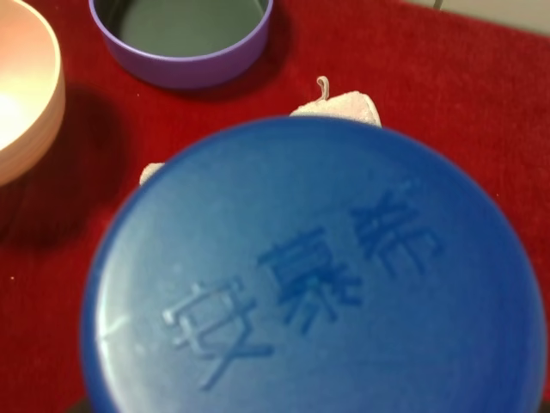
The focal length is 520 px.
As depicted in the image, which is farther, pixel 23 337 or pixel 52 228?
pixel 52 228

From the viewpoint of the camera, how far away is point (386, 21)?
45.7 centimetres

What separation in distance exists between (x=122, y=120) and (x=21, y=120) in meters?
0.069

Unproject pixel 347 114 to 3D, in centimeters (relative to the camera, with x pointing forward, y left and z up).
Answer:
(30.9, -4.2, 5.5)

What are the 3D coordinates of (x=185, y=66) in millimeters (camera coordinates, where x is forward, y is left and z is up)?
(385, 67, 103)

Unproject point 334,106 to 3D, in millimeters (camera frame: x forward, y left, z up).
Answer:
(314, -35, 60)

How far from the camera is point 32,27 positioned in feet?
1.152

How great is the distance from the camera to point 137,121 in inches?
15.52

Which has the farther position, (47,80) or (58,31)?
(58,31)

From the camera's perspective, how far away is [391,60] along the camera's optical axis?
0.437 m

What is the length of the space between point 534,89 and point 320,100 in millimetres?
208

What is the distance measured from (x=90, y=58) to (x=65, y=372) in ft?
0.792

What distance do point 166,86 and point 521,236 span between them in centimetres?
28.3

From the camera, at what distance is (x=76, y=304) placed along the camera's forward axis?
1.084ft

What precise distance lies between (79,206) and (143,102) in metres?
0.096

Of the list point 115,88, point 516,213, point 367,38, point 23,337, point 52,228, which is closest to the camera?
point 23,337

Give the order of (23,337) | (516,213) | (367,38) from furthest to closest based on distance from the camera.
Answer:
(367,38), (516,213), (23,337)

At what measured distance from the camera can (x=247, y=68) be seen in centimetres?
42.4

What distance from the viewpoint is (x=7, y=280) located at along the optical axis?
1.098 feet

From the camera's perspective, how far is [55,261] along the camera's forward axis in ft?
1.122

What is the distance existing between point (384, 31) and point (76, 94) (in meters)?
0.258

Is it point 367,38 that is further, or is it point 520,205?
point 367,38

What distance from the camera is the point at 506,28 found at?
1.513 feet
